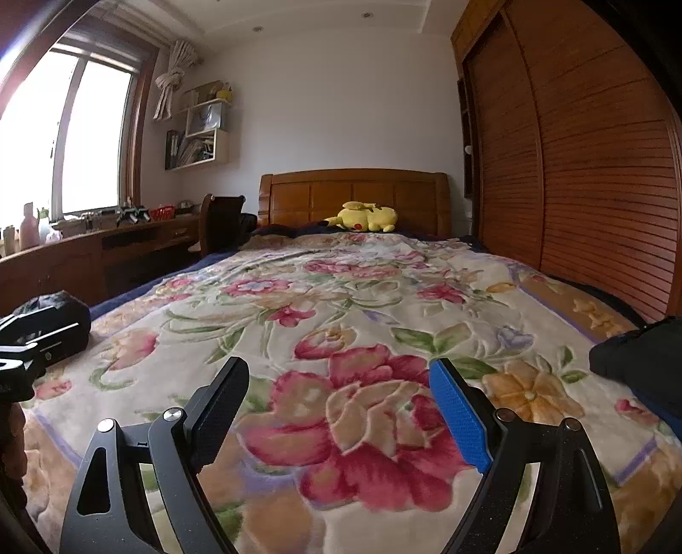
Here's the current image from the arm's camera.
> Distance, the point at x=319, y=79 to the point at x=238, y=182, in meters? Just the number.
1.0
> The point at x=538, y=157 vs the point at x=311, y=173, which is nearer the lens?
point at x=538, y=157
> Measure the point at x=333, y=55 to the point at x=311, y=173, straight line. Answer in meters. Just the number.
1.0
> Depth estimate for the point at x=336, y=99, please. Answer in meters. Just the number.
1.6
> how far away is the point at x=238, y=182 from the camera in this shot
Answer in meters. Just the number.
1.7
> The point at x=538, y=157 to the point at x=134, y=159, how far, in meters? Just the number.
2.4
> Range to the point at x=333, y=55, in meters? Just the number.
1.5
